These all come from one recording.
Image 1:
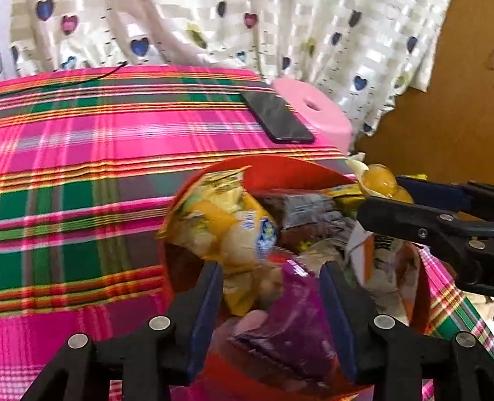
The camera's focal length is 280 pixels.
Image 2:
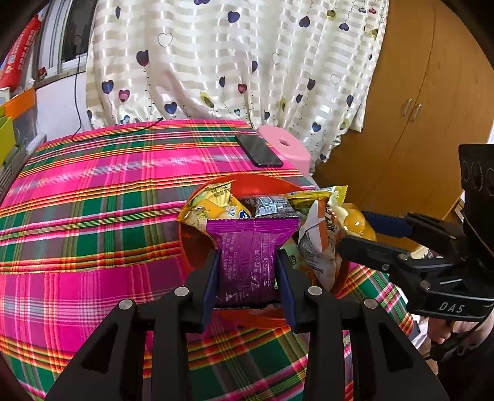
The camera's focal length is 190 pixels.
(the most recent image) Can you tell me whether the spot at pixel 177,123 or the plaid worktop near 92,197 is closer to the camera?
The plaid worktop near 92,197.
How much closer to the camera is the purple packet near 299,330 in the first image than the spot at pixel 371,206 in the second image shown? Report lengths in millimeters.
724 millimeters.
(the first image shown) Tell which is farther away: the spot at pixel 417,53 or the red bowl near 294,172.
The spot at pixel 417,53.
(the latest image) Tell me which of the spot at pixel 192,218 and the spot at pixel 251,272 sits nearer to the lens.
The spot at pixel 251,272.
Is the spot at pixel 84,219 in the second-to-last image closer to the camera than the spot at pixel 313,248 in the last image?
No.
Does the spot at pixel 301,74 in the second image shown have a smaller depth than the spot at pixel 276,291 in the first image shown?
No.
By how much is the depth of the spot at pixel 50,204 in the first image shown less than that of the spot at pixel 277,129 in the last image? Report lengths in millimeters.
552 millimeters.
